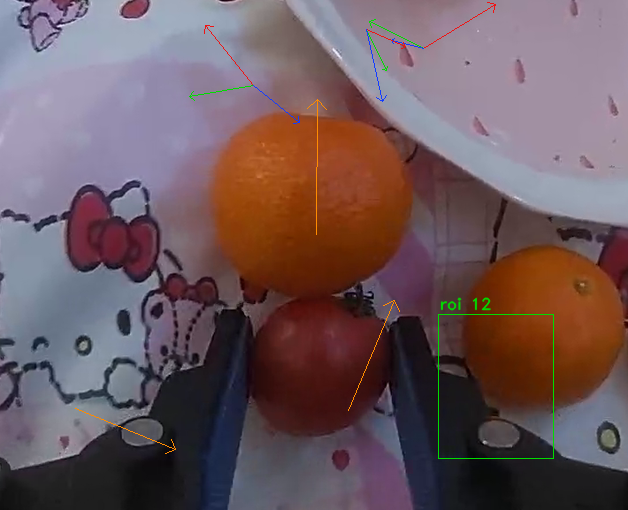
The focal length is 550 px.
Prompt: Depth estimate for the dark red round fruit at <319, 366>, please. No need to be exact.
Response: 11 centimeters

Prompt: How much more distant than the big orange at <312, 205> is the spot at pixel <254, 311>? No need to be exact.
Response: 3 centimeters

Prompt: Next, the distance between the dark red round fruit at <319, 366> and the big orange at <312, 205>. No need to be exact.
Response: 3 centimeters

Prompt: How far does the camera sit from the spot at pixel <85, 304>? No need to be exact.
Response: 12 centimeters

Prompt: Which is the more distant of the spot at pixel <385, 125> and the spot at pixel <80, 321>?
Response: the spot at pixel <385, 125>

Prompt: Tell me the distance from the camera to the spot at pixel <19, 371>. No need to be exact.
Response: 11 centimeters

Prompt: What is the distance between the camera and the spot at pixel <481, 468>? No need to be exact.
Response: 8 centimeters

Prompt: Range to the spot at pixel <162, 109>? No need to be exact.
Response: 12 centimeters

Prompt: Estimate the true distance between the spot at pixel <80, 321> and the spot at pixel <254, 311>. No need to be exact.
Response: 4 centimeters

